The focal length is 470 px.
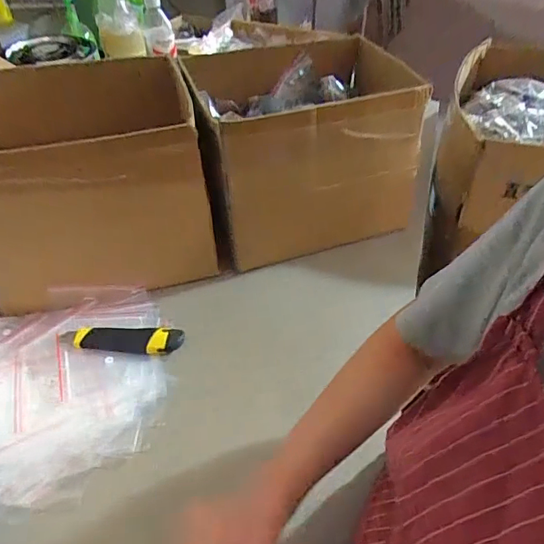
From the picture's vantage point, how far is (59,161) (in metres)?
0.561

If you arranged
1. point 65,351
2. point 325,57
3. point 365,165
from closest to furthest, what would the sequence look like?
point 65,351 → point 365,165 → point 325,57

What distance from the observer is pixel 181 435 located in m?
0.557

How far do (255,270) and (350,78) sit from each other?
393 mm

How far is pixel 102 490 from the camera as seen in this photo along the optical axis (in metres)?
0.512

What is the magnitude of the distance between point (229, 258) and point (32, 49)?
0.786 m

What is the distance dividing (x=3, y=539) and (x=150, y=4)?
1071mm

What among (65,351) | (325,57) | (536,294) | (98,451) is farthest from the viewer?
(325,57)

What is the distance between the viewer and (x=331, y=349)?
2.109ft

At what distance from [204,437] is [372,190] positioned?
434 mm

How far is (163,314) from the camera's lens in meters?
0.682

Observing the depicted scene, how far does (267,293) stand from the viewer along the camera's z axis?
2.352 feet

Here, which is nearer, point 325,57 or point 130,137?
point 130,137

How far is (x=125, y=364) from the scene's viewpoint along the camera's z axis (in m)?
0.618

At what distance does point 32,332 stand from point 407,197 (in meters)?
0.587

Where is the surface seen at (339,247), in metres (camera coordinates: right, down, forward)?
(0.115, -0.041, 0.788)

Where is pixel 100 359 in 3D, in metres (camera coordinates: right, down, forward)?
(-0.222, 0.114, 0.619)

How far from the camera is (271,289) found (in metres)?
0.724

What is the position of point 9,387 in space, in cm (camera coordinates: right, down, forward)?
(-32.6, 14.5, 59.9)

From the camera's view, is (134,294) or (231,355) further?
(134,294)

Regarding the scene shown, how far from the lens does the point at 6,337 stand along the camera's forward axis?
0.643m

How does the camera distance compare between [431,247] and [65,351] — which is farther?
[431,247]

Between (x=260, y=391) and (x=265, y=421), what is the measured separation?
4.3 centimetres
